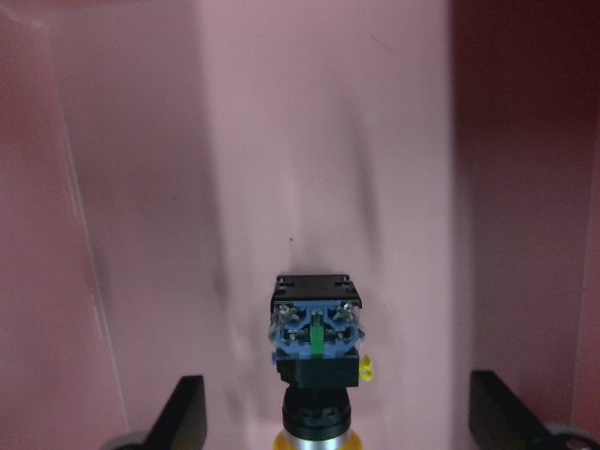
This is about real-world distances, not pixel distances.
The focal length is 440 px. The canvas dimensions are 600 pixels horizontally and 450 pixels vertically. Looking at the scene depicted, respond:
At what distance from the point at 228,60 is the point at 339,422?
15.1 cm

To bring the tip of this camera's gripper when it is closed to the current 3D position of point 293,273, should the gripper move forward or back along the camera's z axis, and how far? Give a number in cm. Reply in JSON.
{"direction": "forward", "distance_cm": 3.0}

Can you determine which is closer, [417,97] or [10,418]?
[10,418]

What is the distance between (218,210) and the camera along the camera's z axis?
182mm

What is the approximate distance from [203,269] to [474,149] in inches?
4.89

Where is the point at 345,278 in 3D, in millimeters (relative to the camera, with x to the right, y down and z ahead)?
(19, 23, 188)

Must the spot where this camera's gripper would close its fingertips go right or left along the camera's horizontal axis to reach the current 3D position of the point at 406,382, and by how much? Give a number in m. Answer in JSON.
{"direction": "right", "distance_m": 0.037}

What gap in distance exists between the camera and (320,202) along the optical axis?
0.183 metres

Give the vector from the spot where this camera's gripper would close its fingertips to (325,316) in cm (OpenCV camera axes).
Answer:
(-0.3, -2.3, 0.7)

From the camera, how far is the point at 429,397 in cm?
20.7

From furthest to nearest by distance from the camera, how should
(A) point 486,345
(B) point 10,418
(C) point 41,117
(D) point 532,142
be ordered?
1. (A) point 486,345
2. (D) point 532,142
3. (C) point 41,117
4. (B) point 10,418

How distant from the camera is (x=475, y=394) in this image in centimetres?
14.0

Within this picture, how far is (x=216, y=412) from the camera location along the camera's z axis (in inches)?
8.03

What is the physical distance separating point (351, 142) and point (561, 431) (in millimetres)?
177

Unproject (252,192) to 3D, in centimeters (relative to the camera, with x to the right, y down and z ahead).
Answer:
(-2.0, -1.4, 18.1)

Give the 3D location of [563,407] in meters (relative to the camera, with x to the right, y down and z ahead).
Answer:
(0.128, 0.088, 0.210)

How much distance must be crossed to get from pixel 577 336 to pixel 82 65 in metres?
0.242

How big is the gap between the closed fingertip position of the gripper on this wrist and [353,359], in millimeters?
14

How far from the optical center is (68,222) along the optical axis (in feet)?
0.566

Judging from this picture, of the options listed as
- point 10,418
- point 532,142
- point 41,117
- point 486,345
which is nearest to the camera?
point 10,418

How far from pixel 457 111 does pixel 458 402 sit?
13.5 cm

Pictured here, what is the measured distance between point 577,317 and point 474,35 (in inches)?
5.27

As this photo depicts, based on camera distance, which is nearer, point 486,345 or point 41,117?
point 41,117

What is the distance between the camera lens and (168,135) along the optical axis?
0.173 m

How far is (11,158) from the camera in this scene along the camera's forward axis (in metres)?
0.143

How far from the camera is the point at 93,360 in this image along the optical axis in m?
0.184

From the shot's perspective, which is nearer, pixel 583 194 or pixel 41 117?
pixel 41 117
